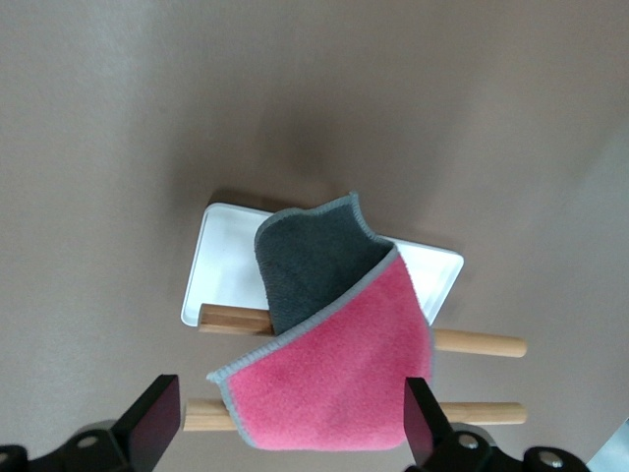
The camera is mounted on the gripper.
Measured at the fingertips, my distance to the cloth seen at (334, 379) is 4.5 centimeters.
